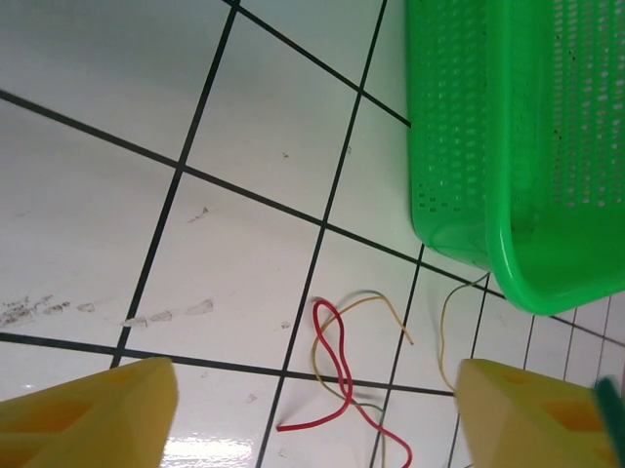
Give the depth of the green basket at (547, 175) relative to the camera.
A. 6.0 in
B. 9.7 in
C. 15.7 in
C
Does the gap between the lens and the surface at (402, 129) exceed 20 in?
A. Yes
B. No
B
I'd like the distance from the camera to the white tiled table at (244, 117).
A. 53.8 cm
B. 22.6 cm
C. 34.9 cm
B
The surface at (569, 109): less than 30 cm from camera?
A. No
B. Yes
A
